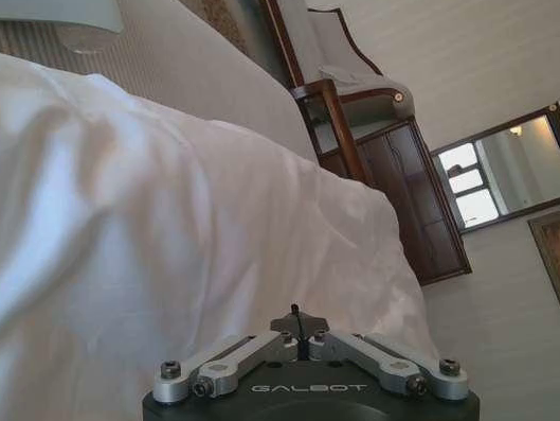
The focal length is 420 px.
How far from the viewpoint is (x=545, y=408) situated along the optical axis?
3102 millimetres

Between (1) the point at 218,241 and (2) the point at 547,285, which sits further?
(2) the point at 547,285

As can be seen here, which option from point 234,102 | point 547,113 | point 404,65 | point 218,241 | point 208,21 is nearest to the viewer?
point 218,241

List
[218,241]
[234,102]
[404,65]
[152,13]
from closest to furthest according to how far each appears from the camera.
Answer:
[218,241] → [152,13] → [234,102] → [404,65]

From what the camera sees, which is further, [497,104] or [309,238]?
[497,104]

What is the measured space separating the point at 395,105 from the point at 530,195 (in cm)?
130.3

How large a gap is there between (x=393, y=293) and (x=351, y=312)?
517 millimetres

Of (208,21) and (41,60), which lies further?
(208,21)

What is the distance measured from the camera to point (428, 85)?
3.389 metres

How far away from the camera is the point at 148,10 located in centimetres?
71.5

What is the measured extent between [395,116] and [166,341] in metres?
3.065

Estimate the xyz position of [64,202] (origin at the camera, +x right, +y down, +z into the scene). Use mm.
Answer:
(-77, -3, 148)

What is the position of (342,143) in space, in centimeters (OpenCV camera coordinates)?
(24.3, -25.7, 164.5)

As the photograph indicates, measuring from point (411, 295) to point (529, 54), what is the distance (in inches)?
111.36

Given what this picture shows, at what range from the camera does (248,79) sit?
1.126 meters

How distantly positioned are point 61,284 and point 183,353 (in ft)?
0.326

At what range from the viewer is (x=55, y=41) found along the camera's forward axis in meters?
0.458

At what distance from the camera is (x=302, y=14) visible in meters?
3.278

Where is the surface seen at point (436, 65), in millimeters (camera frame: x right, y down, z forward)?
(1242, -1146, 3369)

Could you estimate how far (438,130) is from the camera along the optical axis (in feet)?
11.026

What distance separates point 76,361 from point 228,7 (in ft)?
9.759

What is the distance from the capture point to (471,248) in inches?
129.45

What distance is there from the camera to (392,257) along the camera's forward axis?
1195mm
